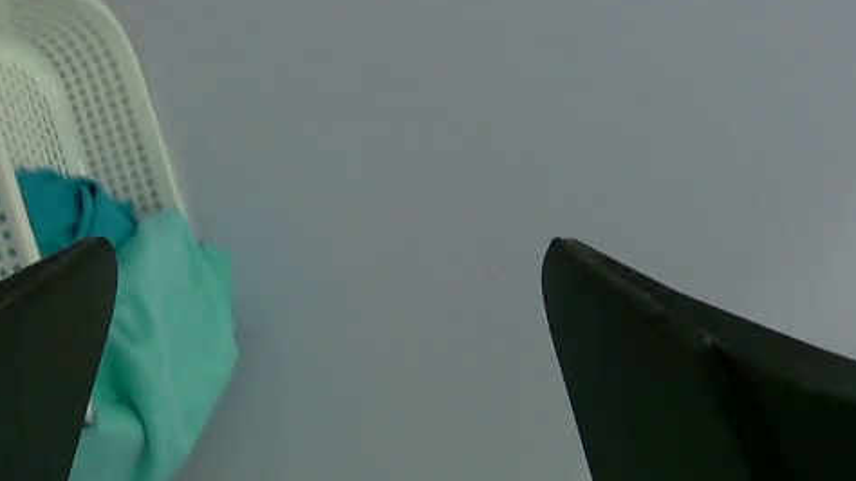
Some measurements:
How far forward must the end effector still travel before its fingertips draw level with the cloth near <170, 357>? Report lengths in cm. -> About 14.0 centimeters
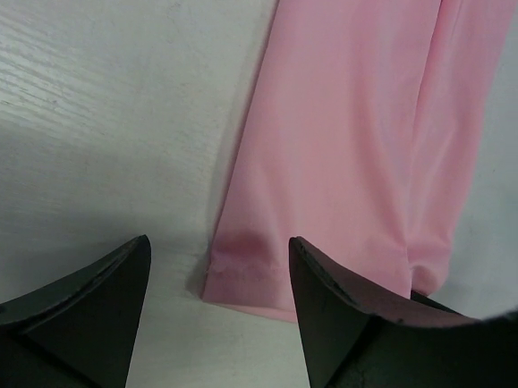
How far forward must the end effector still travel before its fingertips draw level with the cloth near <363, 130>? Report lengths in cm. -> About 8.8 centimeters
